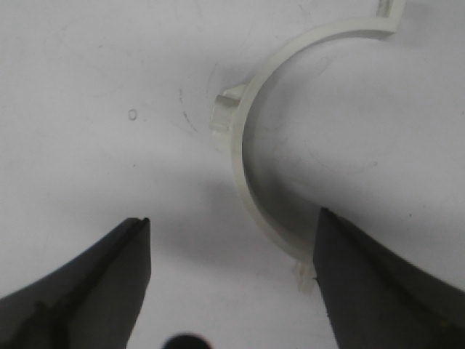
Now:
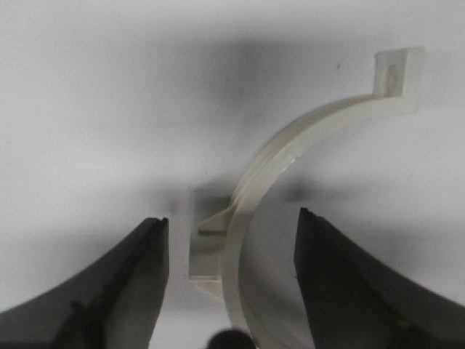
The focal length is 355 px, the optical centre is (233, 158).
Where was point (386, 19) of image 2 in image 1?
out of view
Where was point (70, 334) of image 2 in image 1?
on the gripper
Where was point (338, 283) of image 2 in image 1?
on the gripper
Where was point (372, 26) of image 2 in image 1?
out of view
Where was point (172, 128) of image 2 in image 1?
out of view
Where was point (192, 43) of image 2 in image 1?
out of view
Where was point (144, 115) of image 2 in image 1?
out of view
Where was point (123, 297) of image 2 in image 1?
on the gripper
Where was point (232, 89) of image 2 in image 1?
out of view
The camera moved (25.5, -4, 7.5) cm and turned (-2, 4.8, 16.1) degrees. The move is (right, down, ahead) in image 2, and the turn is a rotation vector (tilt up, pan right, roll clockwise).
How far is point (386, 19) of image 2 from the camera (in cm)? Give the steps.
Match in image 1: out of view, so can't triangulate
Depth ~ 13.1 cm
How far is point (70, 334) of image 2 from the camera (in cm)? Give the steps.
Match in image 1: it moves with the camera, so can't triangulate
Depth ~ 6.0 cm
